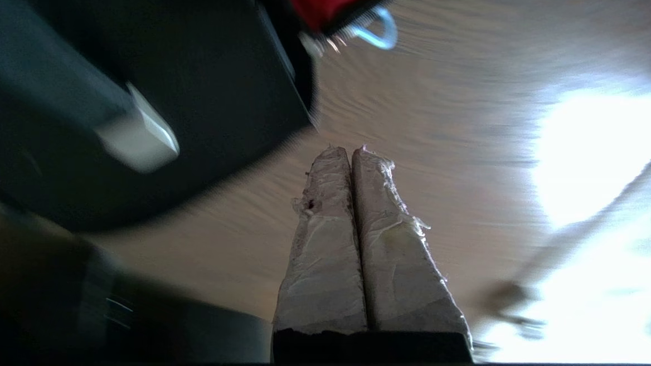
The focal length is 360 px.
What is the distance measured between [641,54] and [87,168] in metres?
0.586

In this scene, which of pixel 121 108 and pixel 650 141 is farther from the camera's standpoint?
pixel 650 141

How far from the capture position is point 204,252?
0.473m

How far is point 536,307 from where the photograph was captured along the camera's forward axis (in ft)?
2.948

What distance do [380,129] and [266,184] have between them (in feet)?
0.479

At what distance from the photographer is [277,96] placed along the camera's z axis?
17.7 cm

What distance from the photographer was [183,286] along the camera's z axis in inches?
20.00

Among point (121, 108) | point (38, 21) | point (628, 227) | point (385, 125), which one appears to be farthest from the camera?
point (628, 227)

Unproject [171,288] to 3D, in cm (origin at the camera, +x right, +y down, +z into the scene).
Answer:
(-21.8, 15.0, 50.5)

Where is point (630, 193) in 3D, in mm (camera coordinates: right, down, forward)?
(562, 20, 668)

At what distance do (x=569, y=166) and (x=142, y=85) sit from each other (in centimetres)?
61.0

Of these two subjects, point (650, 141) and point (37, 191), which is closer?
point (37, 191)

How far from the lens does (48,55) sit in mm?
131

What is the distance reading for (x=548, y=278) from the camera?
833 millimetres

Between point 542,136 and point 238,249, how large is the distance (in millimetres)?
439

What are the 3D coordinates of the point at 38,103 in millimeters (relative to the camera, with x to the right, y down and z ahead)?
(-116, -32, 142)

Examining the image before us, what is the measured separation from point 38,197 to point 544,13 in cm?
45.3

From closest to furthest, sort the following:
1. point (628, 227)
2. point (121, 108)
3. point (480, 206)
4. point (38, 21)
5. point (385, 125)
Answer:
1. point (38, 21)
2. point (121, 108)
3. point (385, 125)
4. point (480, 206)
5. point (628, 227)

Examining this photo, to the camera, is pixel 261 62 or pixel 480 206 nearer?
pixel 261 62

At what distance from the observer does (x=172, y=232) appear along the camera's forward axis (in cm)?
43.3

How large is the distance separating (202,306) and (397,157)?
365 mm

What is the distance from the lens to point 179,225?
1.407 feet

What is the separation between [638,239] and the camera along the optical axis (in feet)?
2.610
